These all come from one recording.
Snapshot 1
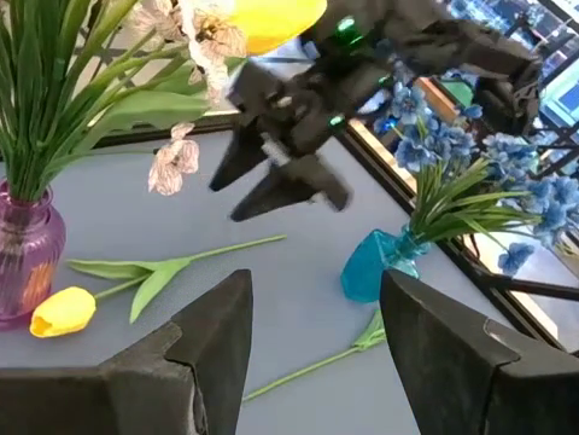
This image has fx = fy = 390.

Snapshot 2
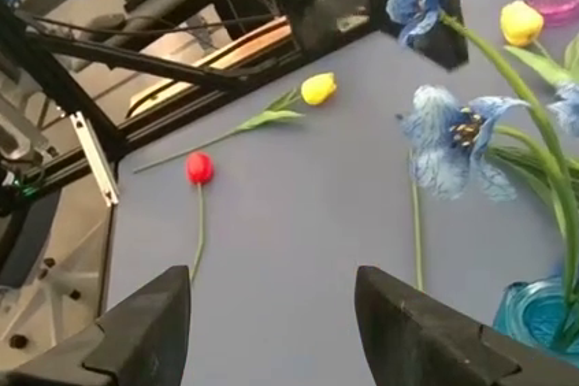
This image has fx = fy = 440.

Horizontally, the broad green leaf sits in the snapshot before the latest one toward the left.
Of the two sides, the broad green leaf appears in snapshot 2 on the right.
